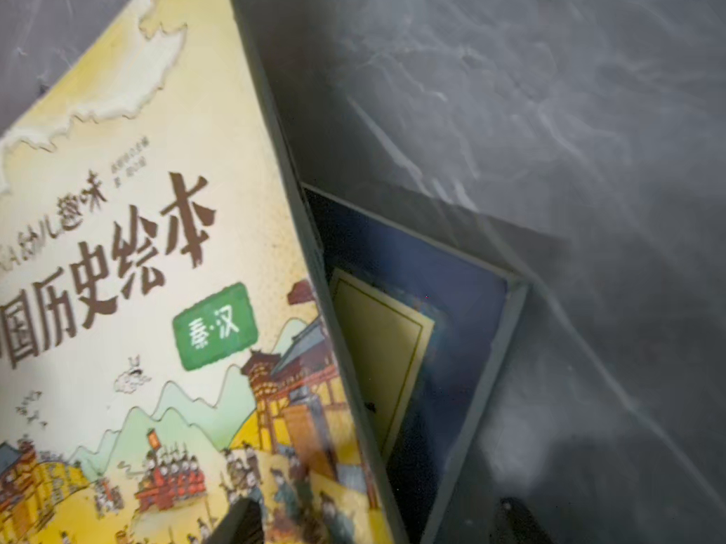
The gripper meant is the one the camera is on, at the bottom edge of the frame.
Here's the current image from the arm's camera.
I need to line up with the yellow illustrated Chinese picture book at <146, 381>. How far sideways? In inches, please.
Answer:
That's 2.6 in to the left.
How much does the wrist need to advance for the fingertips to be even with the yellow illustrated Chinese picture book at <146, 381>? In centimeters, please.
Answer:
Roughly 4.0 cm ahead of the tips.
